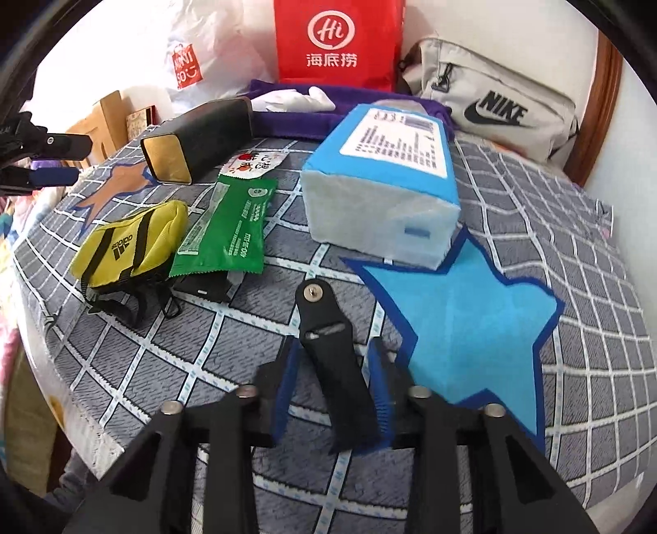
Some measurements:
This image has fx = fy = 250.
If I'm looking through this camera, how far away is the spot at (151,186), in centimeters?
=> The depth is 22.4 centimeters.
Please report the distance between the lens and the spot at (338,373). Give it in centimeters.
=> Roughly 11.2 centimeters.
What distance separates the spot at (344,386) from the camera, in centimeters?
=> Somewhere near 10.9 centimeters.
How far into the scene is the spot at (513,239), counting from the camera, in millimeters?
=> I'd estimate 171 millimeters.
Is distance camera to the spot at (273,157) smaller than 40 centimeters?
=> Yes.
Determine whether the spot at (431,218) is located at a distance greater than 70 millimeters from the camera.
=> Yes.
